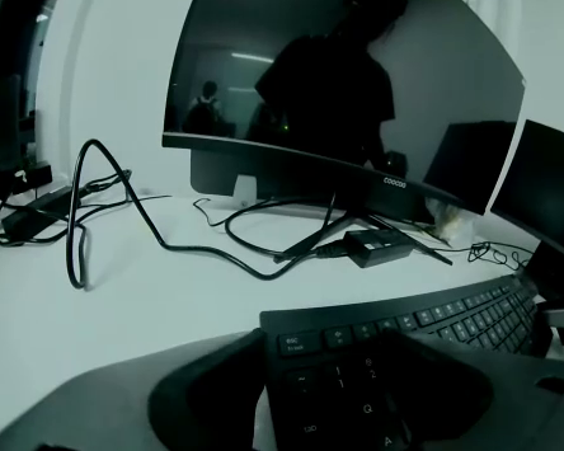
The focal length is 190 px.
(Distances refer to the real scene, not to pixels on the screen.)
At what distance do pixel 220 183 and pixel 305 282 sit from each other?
0.227 meters

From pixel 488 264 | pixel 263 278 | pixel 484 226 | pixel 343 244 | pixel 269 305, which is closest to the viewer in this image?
pixel 269 305

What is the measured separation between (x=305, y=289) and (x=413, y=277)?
0.544ft

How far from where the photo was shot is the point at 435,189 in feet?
0.861

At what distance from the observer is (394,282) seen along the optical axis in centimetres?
20.8

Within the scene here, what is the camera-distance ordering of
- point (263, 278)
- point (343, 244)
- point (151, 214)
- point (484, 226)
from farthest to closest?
point (484, 226), point (151, 214), point (343, 244), point (263, 278)

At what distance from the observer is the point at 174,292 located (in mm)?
157

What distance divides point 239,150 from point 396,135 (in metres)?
0.207

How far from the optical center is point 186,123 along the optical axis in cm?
19.7

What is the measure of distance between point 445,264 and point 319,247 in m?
0.257

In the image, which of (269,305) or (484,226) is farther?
(484,226)

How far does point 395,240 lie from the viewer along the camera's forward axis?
25.1 centimetres

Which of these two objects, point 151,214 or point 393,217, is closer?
point 151,214

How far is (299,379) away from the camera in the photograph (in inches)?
3.24

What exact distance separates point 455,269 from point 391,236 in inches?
6.32

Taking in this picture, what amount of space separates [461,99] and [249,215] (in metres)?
0.400

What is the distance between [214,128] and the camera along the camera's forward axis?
0.204 m

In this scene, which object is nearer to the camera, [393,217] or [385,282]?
[385,282]

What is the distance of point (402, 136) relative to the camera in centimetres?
22.2

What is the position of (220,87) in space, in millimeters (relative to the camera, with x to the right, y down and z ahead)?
(-71, -147, 185)

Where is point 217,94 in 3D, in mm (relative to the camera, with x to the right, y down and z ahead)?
(-73, -139, 188)

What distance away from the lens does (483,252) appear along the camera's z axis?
36.4cm

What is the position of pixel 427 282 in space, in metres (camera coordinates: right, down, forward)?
(0.204, 0.081, 0.214)
